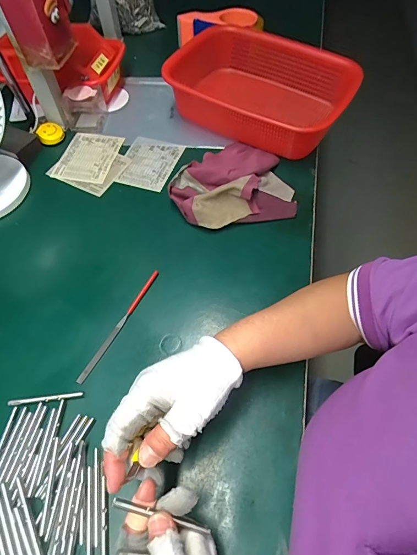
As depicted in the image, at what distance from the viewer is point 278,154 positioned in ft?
1.854

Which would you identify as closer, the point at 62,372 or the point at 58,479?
the point at 58,479

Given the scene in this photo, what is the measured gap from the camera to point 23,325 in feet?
1.369

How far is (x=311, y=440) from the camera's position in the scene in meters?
0.308

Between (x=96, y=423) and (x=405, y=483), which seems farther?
(x=96, y=423)

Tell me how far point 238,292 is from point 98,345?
0.177 m

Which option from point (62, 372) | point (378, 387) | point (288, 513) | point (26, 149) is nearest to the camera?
point (378, 387)

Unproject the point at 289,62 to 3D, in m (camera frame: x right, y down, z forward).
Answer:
(0.144, -0.380, 0.621)

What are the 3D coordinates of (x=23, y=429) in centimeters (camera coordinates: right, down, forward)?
(-18.8, 15.5, 35.6)

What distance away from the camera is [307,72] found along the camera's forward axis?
61.1 centimetres

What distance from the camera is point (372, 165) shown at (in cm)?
148.6

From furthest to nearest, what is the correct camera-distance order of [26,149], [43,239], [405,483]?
[26,149]
[43,239]
[405,483]

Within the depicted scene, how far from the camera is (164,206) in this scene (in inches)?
20.63

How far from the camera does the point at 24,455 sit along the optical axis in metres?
0.342

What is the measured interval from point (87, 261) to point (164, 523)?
32.3 centimetres

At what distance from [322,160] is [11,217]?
4.356ft

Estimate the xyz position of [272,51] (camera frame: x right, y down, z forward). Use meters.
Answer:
(0.113, -0.400, 0.619)

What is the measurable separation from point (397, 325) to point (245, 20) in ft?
2.337

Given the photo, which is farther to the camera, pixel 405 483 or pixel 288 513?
pixel 288 513

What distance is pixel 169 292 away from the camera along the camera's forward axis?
1.439 ft

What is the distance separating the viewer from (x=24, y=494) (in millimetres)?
322

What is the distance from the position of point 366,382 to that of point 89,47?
0.717 m

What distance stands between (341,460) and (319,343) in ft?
0.362
